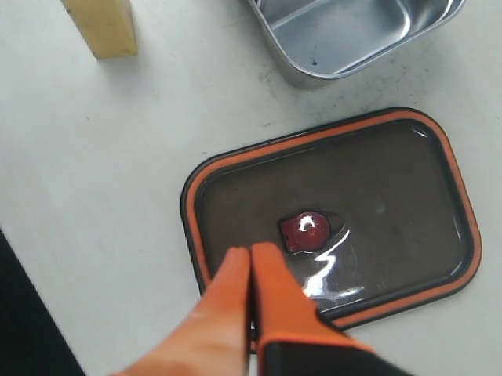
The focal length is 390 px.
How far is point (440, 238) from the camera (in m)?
0.314
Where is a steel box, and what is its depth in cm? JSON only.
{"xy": [346, 38], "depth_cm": 33.1}
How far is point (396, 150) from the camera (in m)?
0.320
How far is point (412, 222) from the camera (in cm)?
31.4
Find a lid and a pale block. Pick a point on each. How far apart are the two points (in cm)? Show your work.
Lid: at (392, 180), depth: about 31.7 cm
Pale block: at (100, 27), depth: about 28.1 cm
Difference across the image: about 25.0 cm
Depth difference = 31.7 - 28.1 = 3.6 cm
Straight-line distance = sqrt(difference across the image^2 + depth difference^2) = sqrt(25.0^2 + 3.6^2) = 25.3 cm
